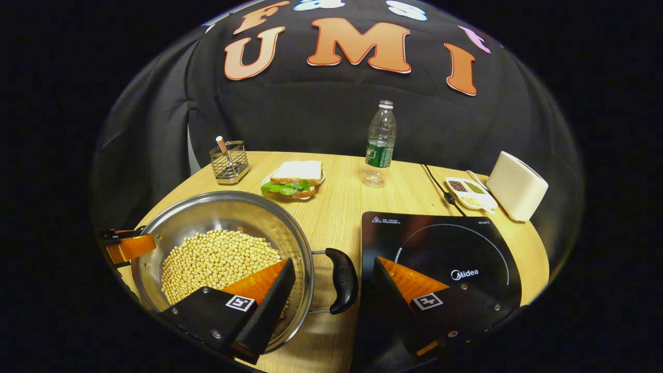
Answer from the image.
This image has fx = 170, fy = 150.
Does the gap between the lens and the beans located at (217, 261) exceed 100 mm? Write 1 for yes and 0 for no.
1

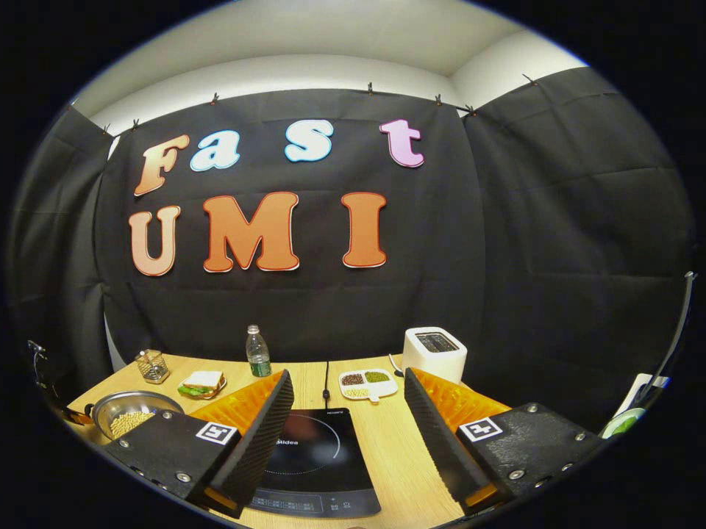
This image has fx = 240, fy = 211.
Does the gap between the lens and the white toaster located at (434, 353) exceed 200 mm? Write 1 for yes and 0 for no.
1

